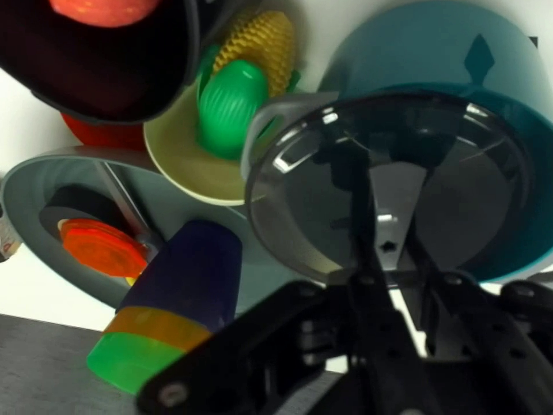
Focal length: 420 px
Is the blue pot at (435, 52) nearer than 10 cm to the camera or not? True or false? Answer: false
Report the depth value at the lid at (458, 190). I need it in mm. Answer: 155 mm
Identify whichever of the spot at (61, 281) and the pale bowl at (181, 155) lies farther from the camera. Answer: the spot at (61, 281)
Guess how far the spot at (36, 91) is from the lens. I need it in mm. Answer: 180 mm
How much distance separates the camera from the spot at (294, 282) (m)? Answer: 0.123 m
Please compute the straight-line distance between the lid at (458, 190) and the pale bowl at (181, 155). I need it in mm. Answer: 135 mm
